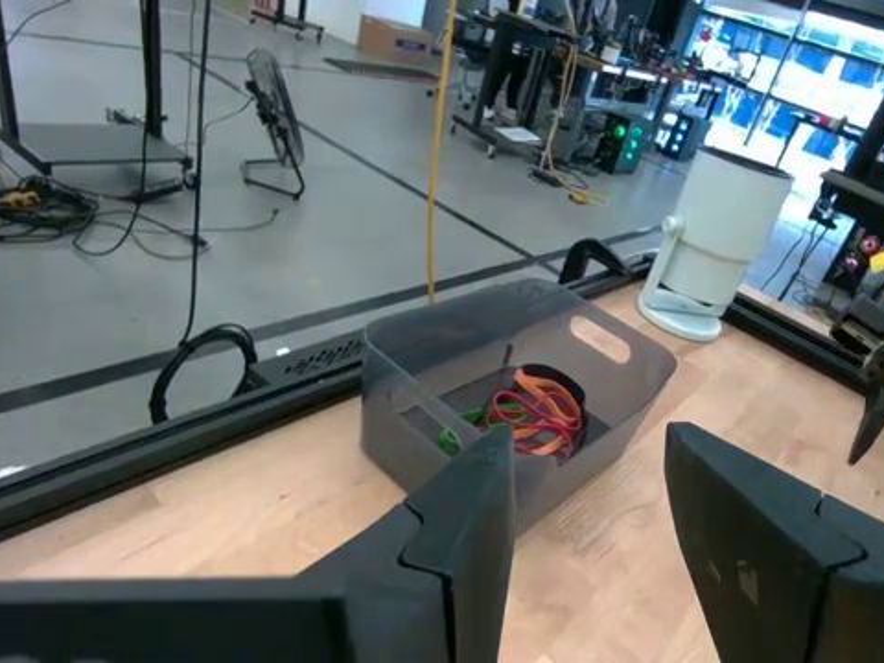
The horizontal offset in the image from the tool tip to the dark grey bin at (446, 348) is 7.2 centimeters to the left.
The gripper's remaining advance to be level with the dark grey bin at (446, 348) is 30.3 centimeters.
